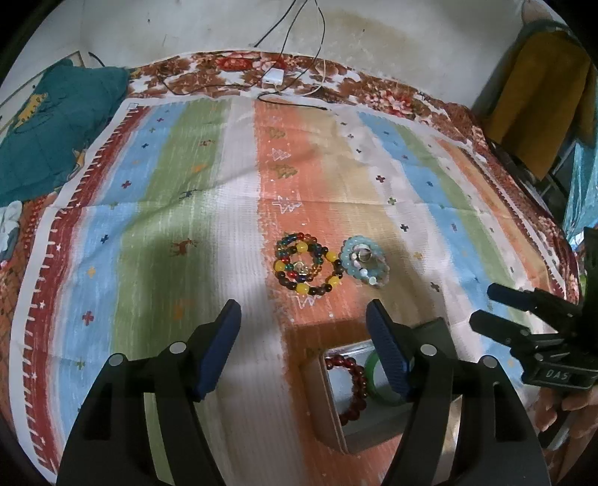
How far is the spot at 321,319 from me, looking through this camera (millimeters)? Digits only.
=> 241
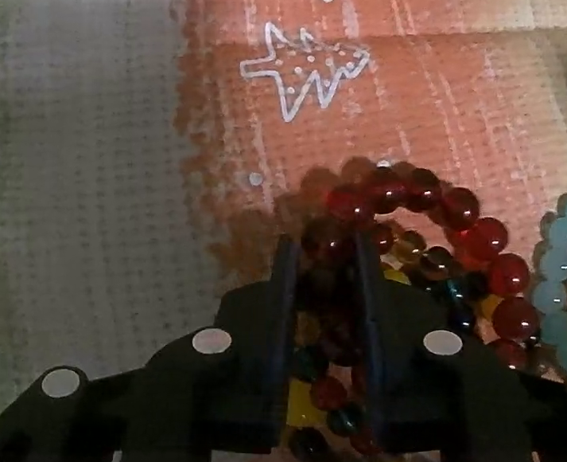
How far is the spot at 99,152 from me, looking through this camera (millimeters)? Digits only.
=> 141
